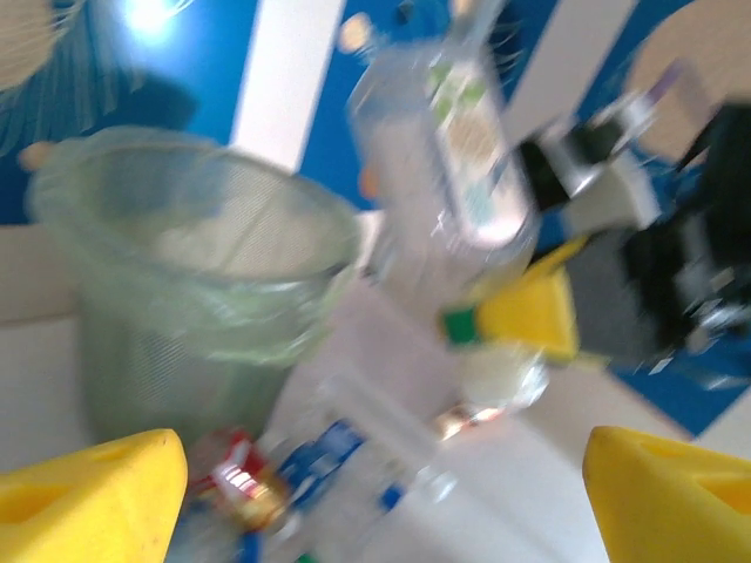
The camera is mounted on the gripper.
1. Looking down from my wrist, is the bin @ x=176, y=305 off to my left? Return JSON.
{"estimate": true}
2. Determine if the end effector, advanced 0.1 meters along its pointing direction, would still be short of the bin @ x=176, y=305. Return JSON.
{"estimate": true}
